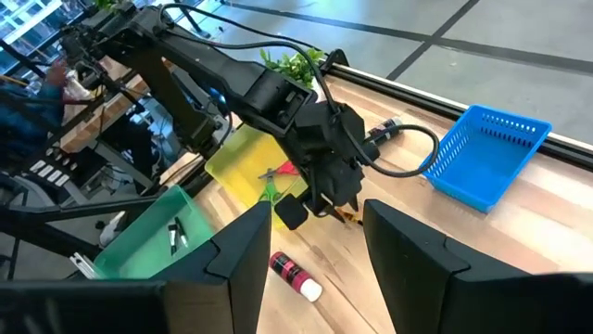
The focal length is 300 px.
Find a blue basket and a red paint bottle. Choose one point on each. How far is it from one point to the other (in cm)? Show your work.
Blue basket: at (491, 143), depth ≈ 48.9 cm
Red paint bottle: at (297, 277), depth ≈ 47.2 cm
Gap in the image plane ≈ 38.1 cm
Depth gap = 48.9 − 47.2 = 1.7 cm
Straight-line distance = √(gap in the image plane² + depth gap²) = √(38.1² + 1.7²) = 38.1 cm
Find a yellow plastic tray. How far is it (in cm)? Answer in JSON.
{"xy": [250, 153], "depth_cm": 76.2}
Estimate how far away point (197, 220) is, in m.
0.70
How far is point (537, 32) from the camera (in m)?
1.62
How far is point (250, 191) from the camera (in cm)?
68.3
